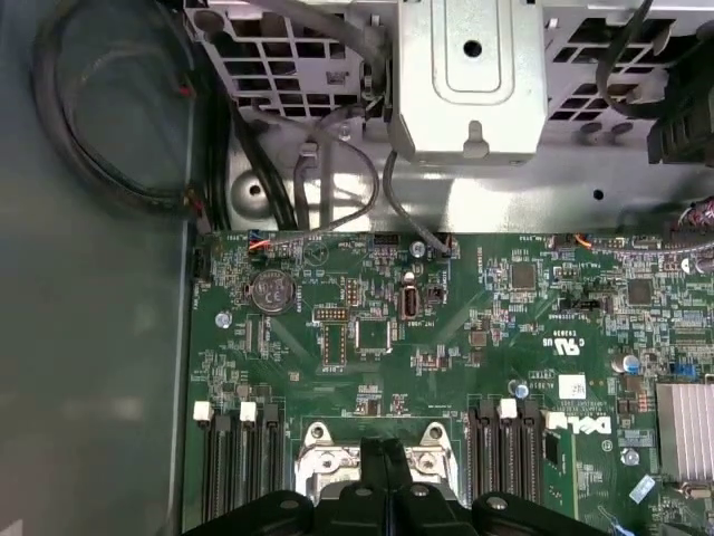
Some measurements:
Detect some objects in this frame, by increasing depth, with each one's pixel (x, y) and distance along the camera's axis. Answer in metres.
1. black cable: [86, 162]; 0.124 m
2. gray cable: [354, 38]; 0.143 m
3. black cable: [618, 46]; 0.155 m
4. black memory slot: [272, 420]; 0.197 m
5. black memory slot: [531, 419]; 0.200 m
6. silver heat sink: [685, 414]; 0.200 m
7. silver metal bracket: [322, 468]; 0.201 m
8. black memory slot: [509, 458]; 0.204 m
9. black memory slot: [251, 457]; 0.204 m
10. black memory slot: [219, 455]; 0.204 m
11. black memory slot: [483, 419]; 0.206 m
12. green motherboard: [534, 367]; 0.212 m
13. black cable: [269, 178]; 0.232 m
14. gray cable: [325, 136]; 0.235 m
15. black cable: [304, 163]; 0.237 m

